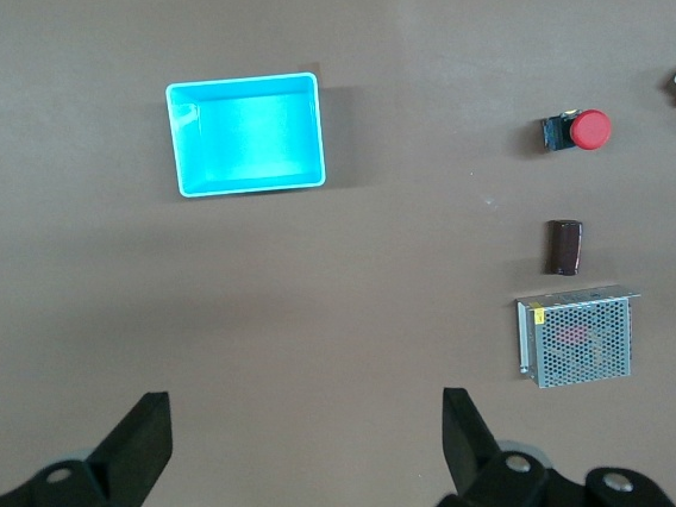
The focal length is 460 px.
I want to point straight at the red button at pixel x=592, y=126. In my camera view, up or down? up
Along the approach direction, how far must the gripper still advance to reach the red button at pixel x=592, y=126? 29.7 cm
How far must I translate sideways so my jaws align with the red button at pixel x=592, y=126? right 25.8 cm
